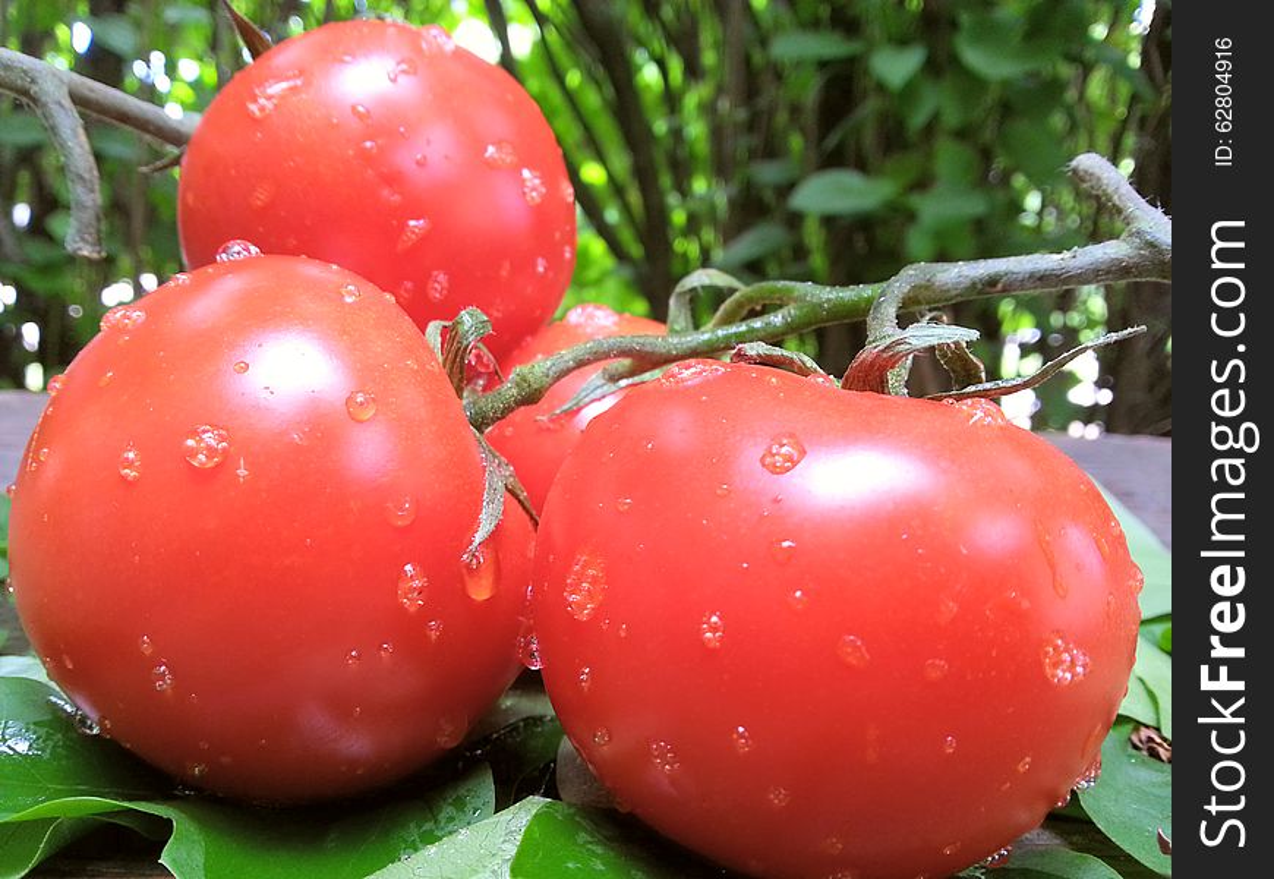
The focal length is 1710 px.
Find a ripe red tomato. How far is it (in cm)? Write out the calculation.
Position in the image: (265, 538)
Opposite edges: (160, 287), (375, 784)
Apparent span = sqrt((375 - 160)^2 + (784 - 287)^2) = 542 px
Actual span: about 6.8 cm
Distance = focal length * actual span / apparent span = 1710 * 6.8 / 542 = 21.5 cm
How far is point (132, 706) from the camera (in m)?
0.216
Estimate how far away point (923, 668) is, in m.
0.199
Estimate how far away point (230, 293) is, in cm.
22.3
